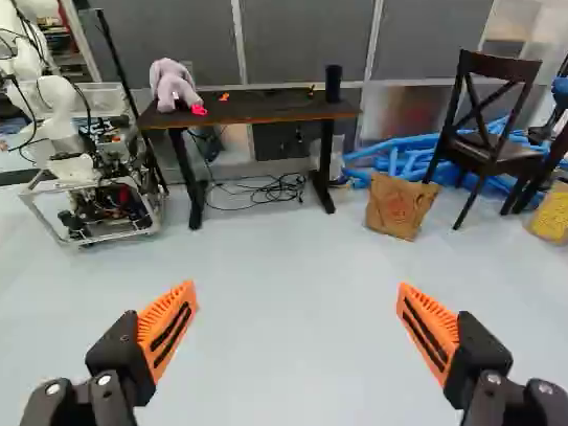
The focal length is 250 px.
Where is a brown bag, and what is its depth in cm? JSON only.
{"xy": [400, 206], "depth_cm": 144.3}
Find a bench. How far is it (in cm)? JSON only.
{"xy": [256, 110], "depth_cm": 125.9}
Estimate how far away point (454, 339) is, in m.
0.123
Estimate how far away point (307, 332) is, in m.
1.044
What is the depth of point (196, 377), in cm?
90.8
